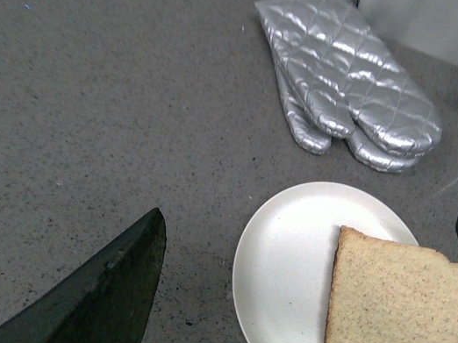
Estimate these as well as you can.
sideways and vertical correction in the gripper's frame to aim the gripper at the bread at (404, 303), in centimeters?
The in-plane displacement from the gripper axis to the bread at (404, 303) amounts to 10.5 centimeters to the right and 20.2 centimeters down.
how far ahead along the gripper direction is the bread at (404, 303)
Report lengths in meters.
The approach-axis offset between the TCP and the bread at (404, 303) is 0.123 meters.
